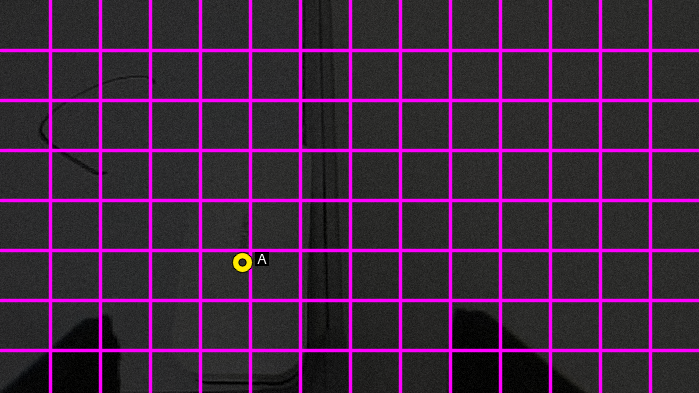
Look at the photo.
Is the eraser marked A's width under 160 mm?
yes
